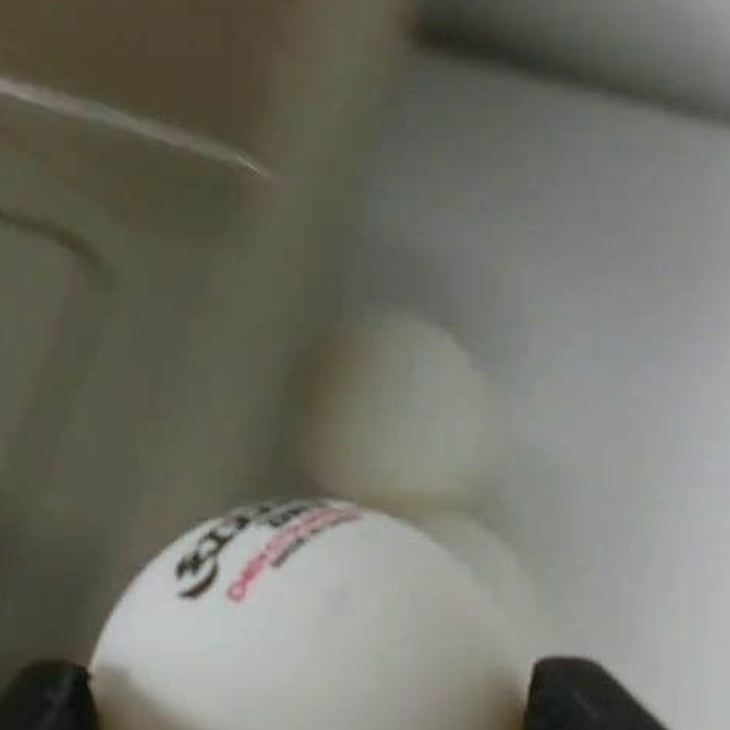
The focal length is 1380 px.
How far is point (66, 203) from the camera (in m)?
0.323
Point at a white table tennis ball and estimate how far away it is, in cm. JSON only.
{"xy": [306, 678], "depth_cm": 10.7}
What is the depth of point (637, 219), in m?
0.309
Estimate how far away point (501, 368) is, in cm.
30.0
